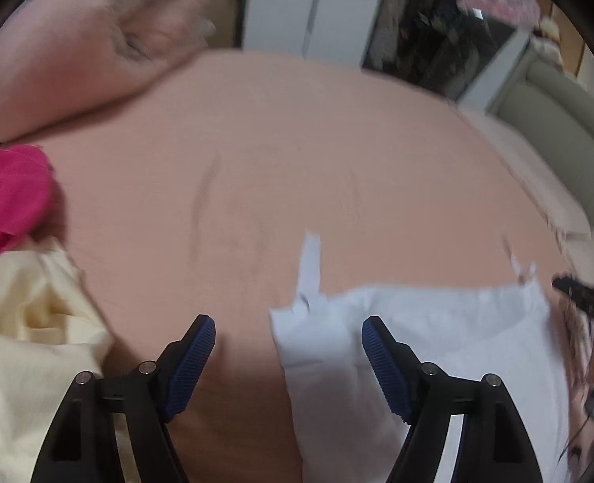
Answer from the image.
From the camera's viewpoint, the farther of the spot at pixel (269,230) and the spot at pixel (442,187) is the spot at pixel (442,187).
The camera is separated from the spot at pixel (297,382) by 13cm.
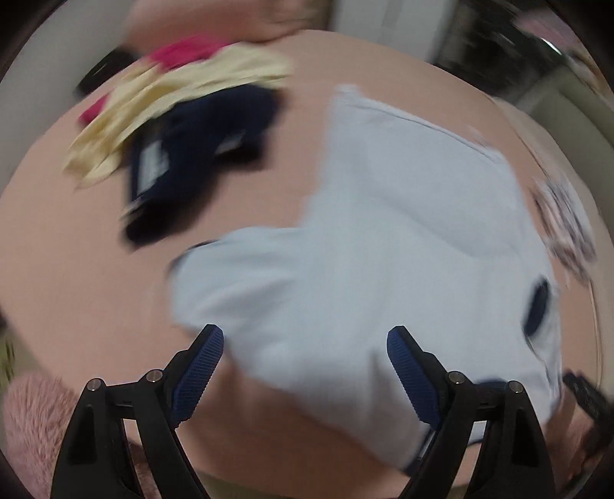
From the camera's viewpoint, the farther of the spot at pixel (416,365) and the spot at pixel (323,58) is the spot at pixel (323,58).
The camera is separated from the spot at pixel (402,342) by 10cm.
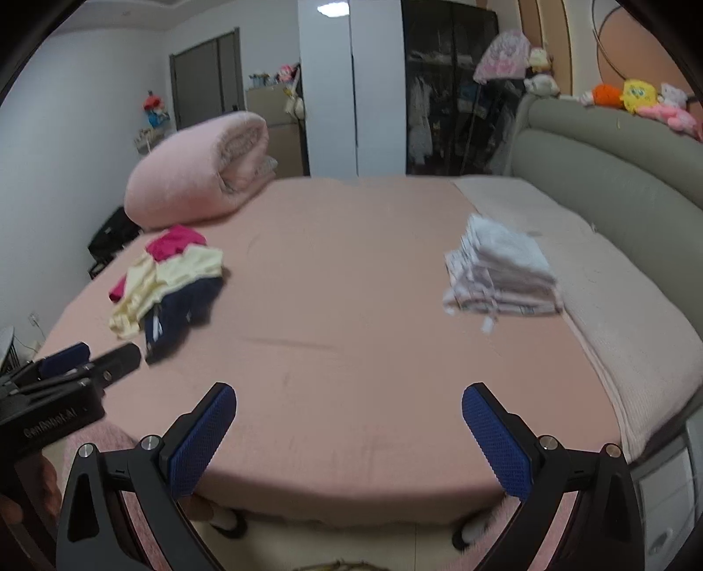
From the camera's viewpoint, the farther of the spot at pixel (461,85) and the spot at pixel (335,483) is the spot at pixel (461,85).
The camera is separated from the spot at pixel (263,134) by 107cm.
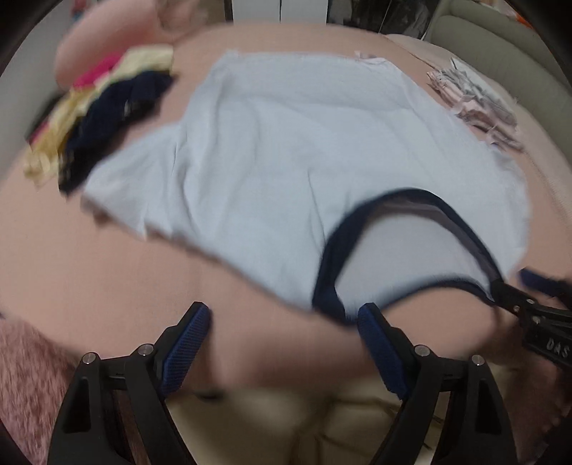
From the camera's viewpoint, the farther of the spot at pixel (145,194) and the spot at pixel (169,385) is the spot at pixel (145,194).
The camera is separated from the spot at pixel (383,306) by 13cm.
